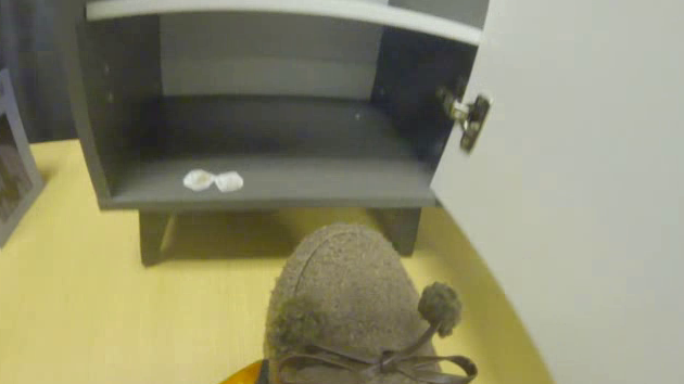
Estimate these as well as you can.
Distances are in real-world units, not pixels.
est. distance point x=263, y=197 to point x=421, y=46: 30 cm
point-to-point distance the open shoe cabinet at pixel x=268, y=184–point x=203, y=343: 19 cm
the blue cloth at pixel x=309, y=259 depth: Blue cloth not found
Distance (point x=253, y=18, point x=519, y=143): 43 cm
